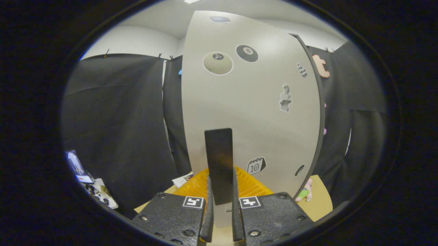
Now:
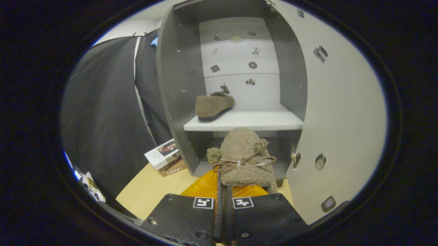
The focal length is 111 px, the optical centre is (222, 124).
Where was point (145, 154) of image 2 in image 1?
[173, 180]
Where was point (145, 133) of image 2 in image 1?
[169, 160]
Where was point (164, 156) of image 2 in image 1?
hidden
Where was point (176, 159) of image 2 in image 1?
hidden
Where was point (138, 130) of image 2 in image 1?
[163, 156]
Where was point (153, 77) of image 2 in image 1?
[180, 111]
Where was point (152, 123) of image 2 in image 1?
[176, 151]
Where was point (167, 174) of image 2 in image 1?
hidden
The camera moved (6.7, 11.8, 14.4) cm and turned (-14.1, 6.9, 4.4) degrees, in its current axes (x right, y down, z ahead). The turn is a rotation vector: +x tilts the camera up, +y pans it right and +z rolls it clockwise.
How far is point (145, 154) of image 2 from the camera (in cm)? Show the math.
Match in image 1: (173, 180)
Lens distortion: too large to triangulate
Depth by eye ≈ 49.3 cm
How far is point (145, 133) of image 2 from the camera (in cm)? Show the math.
Match in image 1: (169, 160)
Lens distortion: too large to triangulate
Depth by eye ≈ 80.5 cm
